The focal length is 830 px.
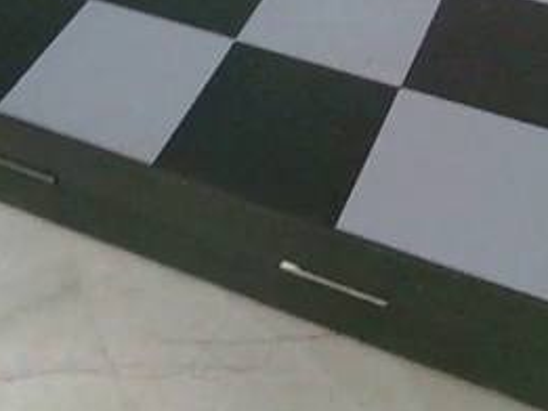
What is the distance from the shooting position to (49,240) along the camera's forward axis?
0.21m

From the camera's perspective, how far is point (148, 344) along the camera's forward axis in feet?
0.62

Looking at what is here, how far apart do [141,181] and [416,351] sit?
0.07m

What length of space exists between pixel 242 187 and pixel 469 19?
0.232 feet

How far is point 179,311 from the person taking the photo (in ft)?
0.64

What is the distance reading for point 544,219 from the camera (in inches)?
6.25

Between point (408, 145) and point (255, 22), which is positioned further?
point (255, 22)

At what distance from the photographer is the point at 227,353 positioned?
0.19 m

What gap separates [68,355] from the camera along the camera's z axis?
7.42 inches

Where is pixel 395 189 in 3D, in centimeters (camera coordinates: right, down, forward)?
(2.4, -0.3, 16.4)

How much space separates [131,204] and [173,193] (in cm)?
1.6

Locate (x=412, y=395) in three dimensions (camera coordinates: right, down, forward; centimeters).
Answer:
(2.9, 4.0, 18.2)

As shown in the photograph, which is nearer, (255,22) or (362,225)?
(362,225)

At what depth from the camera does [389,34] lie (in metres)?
0.19

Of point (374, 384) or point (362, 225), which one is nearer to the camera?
point (362, 225)

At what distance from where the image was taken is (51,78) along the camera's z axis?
0.18 meters

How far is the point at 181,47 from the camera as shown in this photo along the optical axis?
189mm

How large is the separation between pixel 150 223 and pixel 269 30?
53 mm

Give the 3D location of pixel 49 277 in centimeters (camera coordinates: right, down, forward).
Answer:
(-5.4, 1.7, 20.0)

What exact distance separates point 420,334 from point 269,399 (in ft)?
0.12

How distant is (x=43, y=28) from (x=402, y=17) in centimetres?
8.6
